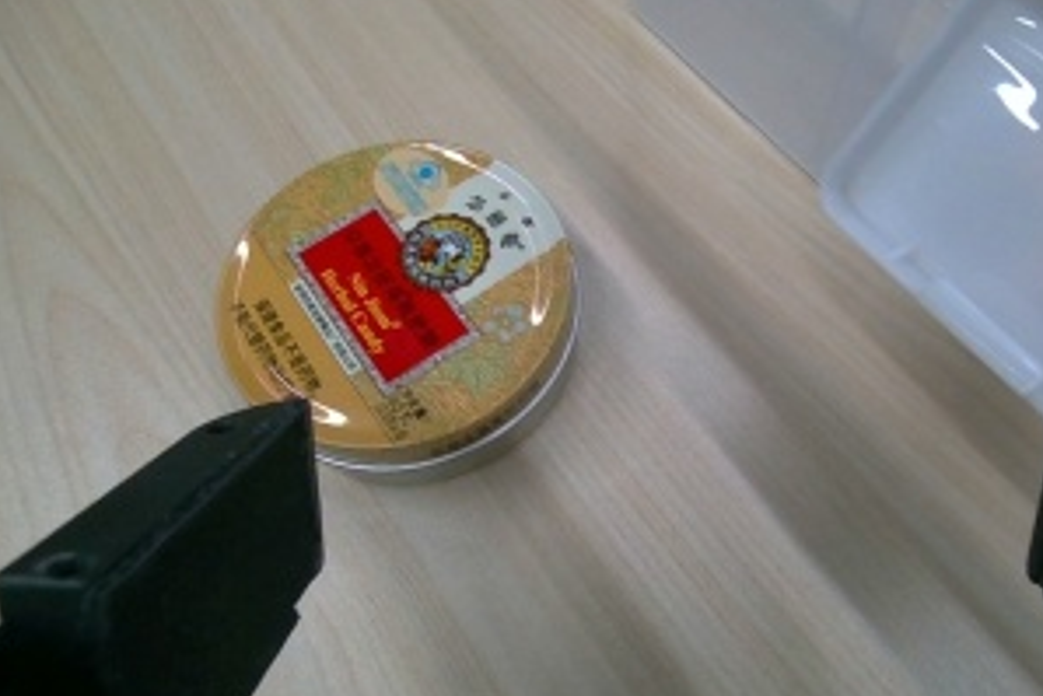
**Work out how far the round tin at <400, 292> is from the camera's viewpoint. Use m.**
0.148 metres from the camera.

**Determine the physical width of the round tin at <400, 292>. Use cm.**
Around 6.9 centimetres across.

